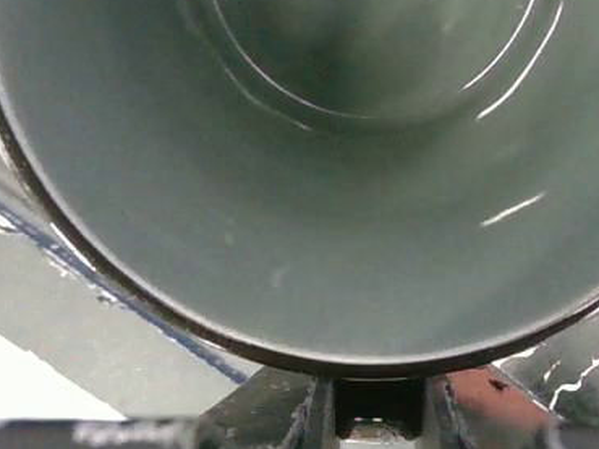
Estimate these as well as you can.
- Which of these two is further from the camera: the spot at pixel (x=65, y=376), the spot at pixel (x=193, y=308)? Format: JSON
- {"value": "spot at pixel (x=65, y=376)"}
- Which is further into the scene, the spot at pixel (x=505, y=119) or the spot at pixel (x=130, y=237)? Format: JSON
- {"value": "spot at pixel (x=505, y=119)"}
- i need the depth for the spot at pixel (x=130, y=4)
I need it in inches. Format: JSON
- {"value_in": 4.4}
